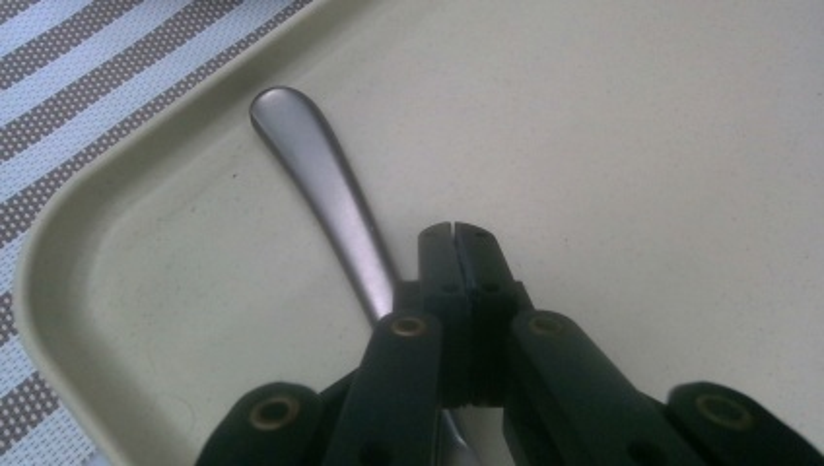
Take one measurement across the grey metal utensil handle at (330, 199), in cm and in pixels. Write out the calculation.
Real size ≈ 1.4 cm
Edges: (313, 210), (357, 184)
Apparent size = √((357 - 313)² + (210 - 184)²) = 51 px
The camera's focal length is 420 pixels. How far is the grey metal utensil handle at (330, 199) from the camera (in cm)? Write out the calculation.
Depth = focal length × real size / apparent size = 420 × 1.4 / 51 = 11.5 cm
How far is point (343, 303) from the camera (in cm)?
11.1
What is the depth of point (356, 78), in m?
0.13
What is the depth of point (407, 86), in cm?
13.1
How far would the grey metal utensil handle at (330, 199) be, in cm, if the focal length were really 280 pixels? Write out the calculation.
Depth = focal length × real size / apparent size = 280 × 1.4 / 51 = 7.7 cm
